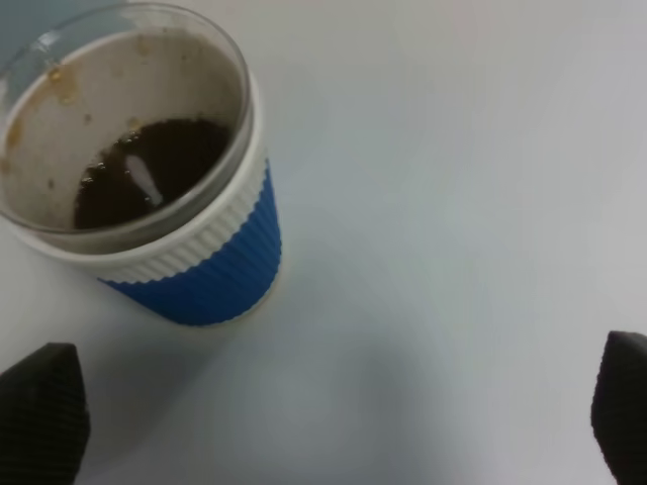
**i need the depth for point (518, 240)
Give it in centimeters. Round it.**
24

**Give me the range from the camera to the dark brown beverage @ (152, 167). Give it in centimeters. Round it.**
21

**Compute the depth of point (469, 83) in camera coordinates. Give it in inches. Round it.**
11

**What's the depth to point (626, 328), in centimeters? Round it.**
22

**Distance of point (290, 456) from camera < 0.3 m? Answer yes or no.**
yes

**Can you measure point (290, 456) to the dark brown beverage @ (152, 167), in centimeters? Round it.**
11

